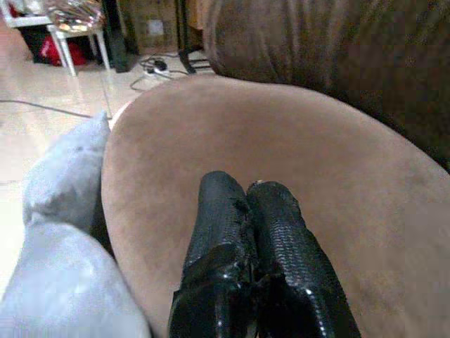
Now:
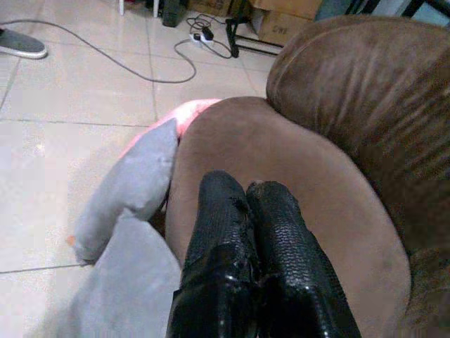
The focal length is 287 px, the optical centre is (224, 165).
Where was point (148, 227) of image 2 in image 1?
[72, 230]
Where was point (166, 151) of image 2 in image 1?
[91, 139]
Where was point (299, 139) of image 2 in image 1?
[257, 88]
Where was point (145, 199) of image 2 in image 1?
[57, 192]
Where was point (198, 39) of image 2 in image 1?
[152, 72]
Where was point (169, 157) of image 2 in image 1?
[96, 145]
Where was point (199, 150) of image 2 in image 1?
[128, 124]
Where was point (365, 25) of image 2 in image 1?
out of view
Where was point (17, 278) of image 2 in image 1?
out of view
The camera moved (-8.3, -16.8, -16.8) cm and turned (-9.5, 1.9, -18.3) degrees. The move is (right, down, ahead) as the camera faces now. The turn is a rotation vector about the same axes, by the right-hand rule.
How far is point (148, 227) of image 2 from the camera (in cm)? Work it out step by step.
Same point in image 1: (72, 230)
Lens distortion: small
Corrected for the turn = (72, 230) rotated by (9.5, -1.9, 18.3) degrees = (56, 130)
Parallax in y = 130 − 227 = -97 px
Pixels from centre = 130 − 165 = -35 px
Depth = (focal length × move down − pixels from centre × move ahead) / parallax = (287 × (-16.8) − (-35) × (-16.8)) / (-97) = (-4821.6 − 588) / (-97) = -5409.6 / (-97) = 55.8 cm
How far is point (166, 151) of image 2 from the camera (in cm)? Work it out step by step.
Same point in image 1: (91, 139)
Lens distortion: small
Corrected for the turn = (91, 139) rotated by (9.5, -1.9, 18.3) degrees = (97, 45)
Parallax in y = 45 − 151 = -106 px
Pixels from centre = 45 − 165 = -120 px
Depth = (focal length × move down − pixels from centre × move ahead) / parallax = (287 × (-16.8) − (-120) × (-16.8)) / (-106) = (-4821.6 − 2016) / (-106) = -6837.6 / (-106) = 64.5 cm
